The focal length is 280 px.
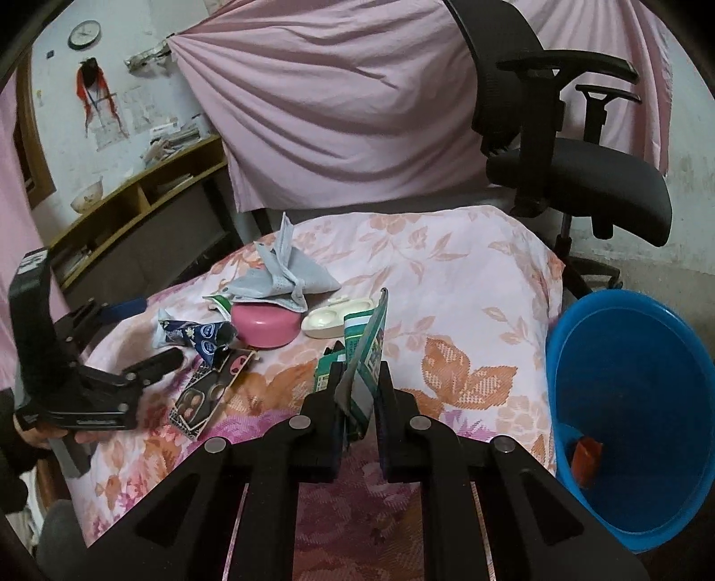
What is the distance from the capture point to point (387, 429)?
0.250 ft

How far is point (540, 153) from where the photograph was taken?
308 mm

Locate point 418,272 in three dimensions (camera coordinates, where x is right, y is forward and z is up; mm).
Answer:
(49, 209, 20)

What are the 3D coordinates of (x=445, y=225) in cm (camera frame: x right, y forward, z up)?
(8.1, 23.0, 6.4)

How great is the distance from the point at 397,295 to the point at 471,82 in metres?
0.837

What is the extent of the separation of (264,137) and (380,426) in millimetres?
1154

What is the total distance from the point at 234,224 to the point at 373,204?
0.857m

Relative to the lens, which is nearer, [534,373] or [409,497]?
[409,497]

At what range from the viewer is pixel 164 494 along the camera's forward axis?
41 millimetres

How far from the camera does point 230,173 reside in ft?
3.484

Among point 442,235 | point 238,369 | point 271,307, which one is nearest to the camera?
point 238,369

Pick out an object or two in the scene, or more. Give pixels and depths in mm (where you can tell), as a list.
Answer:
- flattened green carton [364, 352]
- floral cloth [469, 277]: 184 mm
- blue bin [626, 402]

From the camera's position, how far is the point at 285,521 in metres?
0.042

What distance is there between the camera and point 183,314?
0.866ft

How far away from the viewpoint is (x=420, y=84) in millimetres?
656

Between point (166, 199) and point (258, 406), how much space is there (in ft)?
3.339

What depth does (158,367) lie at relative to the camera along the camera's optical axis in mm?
157

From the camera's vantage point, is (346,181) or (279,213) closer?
(346,181)
